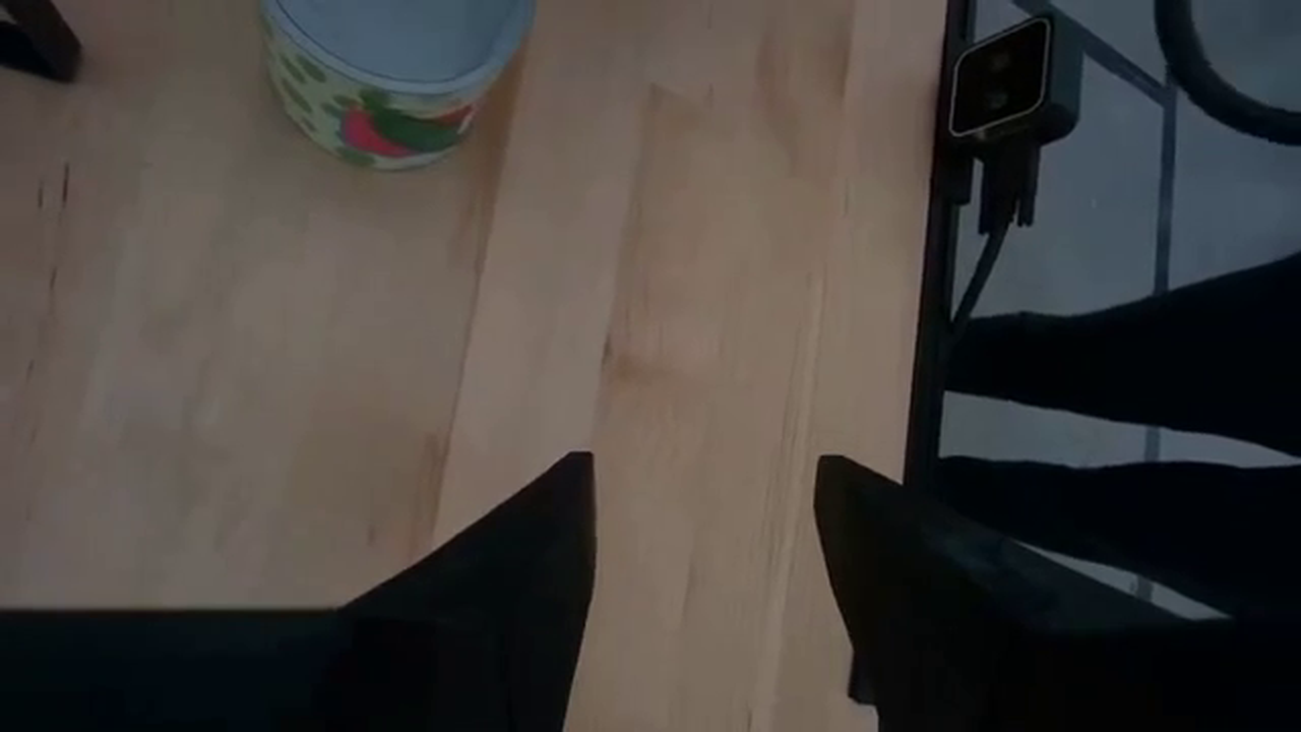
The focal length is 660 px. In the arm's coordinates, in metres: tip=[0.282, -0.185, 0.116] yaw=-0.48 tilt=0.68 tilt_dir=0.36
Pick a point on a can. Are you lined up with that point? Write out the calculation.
Can: at (387, 68)
Where the gripper would land, going straight down: (511, 474)
Error right in the picture ≈ -0.050 m
Error up in the picture ≈ 0.096 m
Picture right, in the arm's axes = (cos(yaw), sin(yaw)) = (cos(-0.48), sin(-0.48)) = (0.887, -0.462)
Picture up, in the arm's axes = (-sin(yaw), cos(yaw)) = (0.462, 0.887)
Move = error right · picture right + error up · picture up = -0.050 · (0.887, -0.462) + 0.096 · (0.462, 0.887) = (0.000, 0.108) m
New position = tip + move = (0.282, -0.185) + (0.000, 0.108) = (0.282, -0.077) m
Length of the move = √(0.000² + 0.108²) = 0.108 m
Lined up (within 0.02 m)? 0.108 ≥ 0.02, so no
